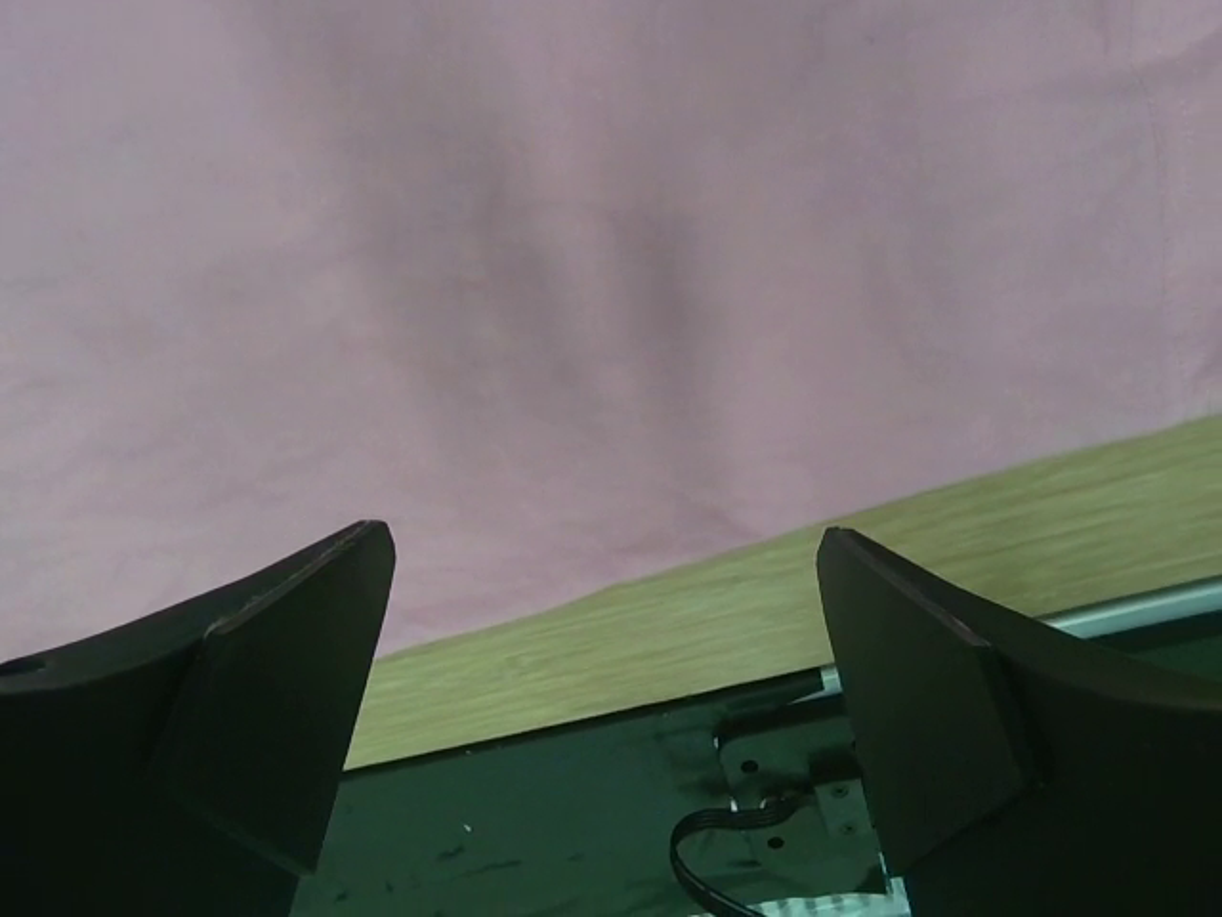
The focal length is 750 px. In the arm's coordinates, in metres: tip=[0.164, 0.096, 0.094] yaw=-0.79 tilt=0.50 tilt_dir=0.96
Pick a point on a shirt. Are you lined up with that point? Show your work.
Shirt: at (573, 287)
Where the gripper would land: (632, 412)
Error right in the picture ≈ -0.017 m
Error up in the picture ≈ 0.037 m
Picture right, in the arm's axes = (cos(yaw), sin(yaw)) = (cos(-0.79), sin(-0.79)) = (0.704, -0.710)
Picture up, in the arm's axes = (-sin(yaw), cos(yaw)) = (0.710, 0.704)
Move = error right × picture right + error up × picture up = -0.017 × (0.704, -0.710) + 0.037 × (0.710, 0.704) = (0.014, 0.038) m
Goal = tip + move = (0.164, 0.096) + (0.014, 0.038) = (0.178, 0.134) m
Length of the move = √(0.014² + 0.038²) = 0.040 m
Lined up (within 0.02 m)? 0.040 ≥ 0.02, so no
